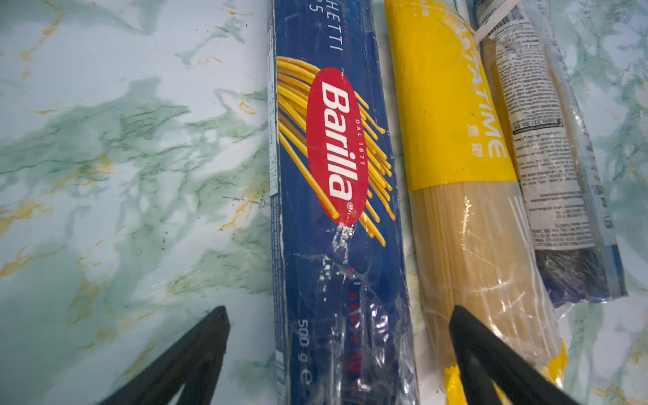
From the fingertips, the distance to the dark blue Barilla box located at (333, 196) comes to 50 millimeters.
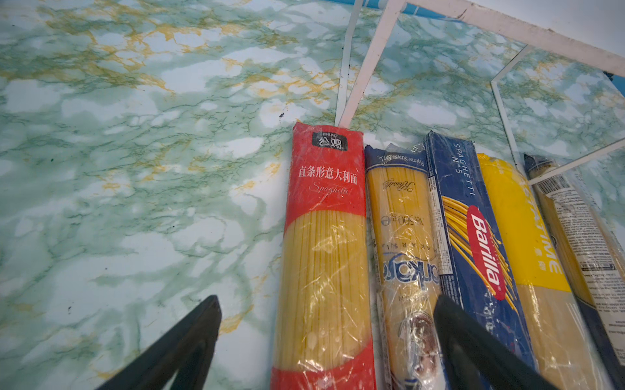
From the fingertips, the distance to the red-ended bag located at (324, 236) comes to 101 millimeters.
